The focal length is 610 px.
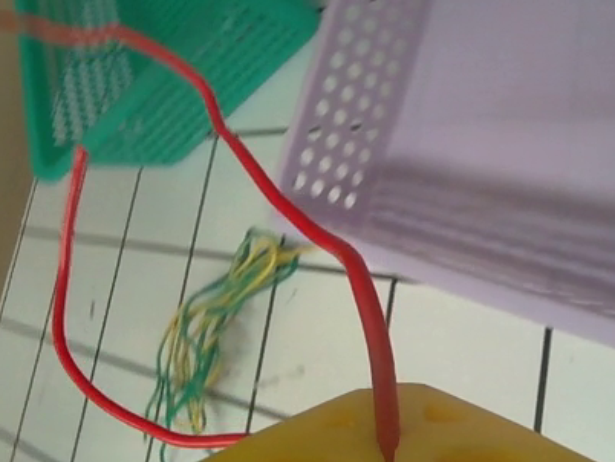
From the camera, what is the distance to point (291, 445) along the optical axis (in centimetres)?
7.4

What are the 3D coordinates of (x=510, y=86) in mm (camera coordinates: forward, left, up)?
(340, -119, 85)

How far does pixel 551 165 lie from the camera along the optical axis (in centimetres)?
31.5

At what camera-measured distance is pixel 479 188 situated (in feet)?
1.120

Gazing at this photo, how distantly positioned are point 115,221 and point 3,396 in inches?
8.92

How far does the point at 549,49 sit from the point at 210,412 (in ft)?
1.108

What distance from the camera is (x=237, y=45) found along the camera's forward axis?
423 mm

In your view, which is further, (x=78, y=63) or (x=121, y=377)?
(x=78, y=63)

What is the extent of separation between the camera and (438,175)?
1.184 ft

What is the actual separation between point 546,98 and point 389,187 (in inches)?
4.36

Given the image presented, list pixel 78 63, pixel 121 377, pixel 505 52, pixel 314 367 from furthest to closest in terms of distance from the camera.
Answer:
1. pixel 78 63
2. pixel 121 377
3. pixel 314 367
4. pixel 505 52

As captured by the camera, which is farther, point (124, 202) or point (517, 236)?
point (124, 202)

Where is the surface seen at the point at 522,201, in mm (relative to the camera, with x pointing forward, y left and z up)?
(323, -119, 16)

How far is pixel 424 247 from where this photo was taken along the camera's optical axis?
0.358 meters

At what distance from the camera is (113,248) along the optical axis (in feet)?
1.902

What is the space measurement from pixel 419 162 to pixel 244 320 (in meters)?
0.176

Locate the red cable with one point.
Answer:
[363, 285]

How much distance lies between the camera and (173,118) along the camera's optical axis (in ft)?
1.551
